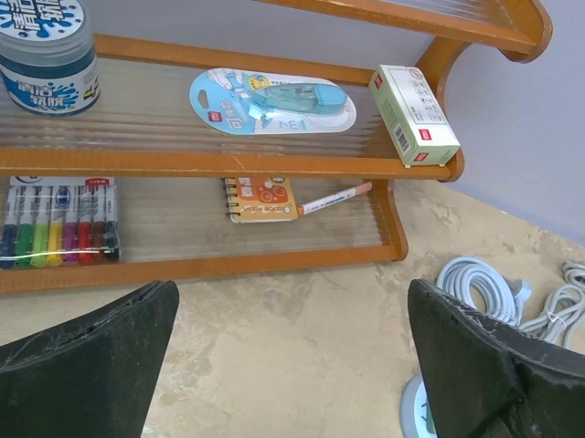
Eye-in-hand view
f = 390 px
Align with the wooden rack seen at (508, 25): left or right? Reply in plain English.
The wooden rack is positioned to the gripper's right.
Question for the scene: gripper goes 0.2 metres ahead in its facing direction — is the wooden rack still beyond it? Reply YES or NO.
YES.
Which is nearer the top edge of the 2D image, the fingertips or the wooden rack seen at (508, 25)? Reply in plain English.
The wooden rack seen at (508, 25) is nearer the top of the 2D image than the fingertips.
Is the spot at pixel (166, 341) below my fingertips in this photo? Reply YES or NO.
YES.
